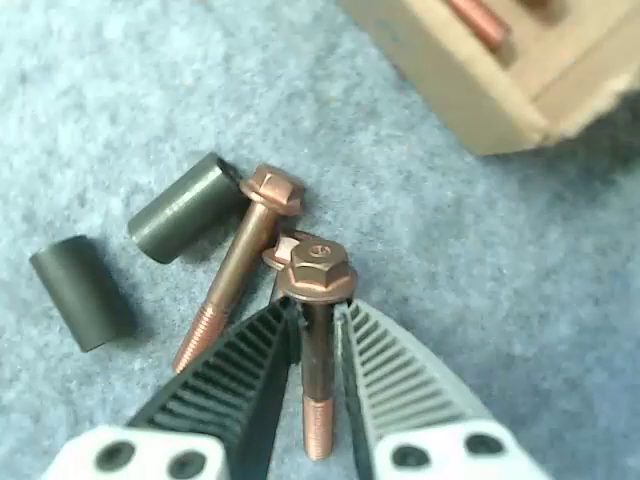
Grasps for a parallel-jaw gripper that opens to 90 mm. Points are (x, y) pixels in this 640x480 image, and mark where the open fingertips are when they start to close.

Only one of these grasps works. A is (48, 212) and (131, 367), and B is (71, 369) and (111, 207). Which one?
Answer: A

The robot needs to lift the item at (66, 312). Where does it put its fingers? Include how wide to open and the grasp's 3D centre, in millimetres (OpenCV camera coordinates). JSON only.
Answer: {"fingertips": [[53, 218], [130, 359]], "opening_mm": 51, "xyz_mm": [-73, 16, 145]}

